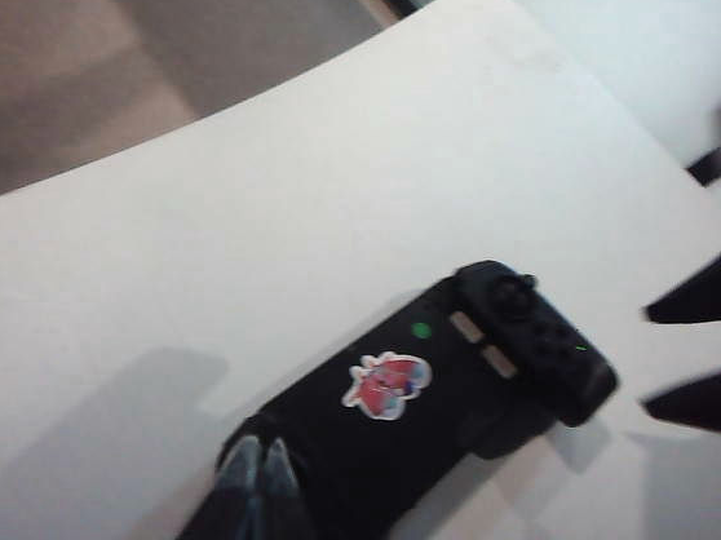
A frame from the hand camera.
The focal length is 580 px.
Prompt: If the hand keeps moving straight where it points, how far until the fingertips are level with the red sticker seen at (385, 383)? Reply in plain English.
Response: Along the tool axis, the red sticker seen at (385, 383) sits beyond the tool tip by 16.8cm.

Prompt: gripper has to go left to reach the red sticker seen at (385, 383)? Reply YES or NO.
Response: NO

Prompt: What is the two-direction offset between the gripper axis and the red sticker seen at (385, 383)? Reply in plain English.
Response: The alignment correction needed for the red sticker seen at (385, 383) in the end effector's frame is 4.3cm to the right and 14.1cm down.

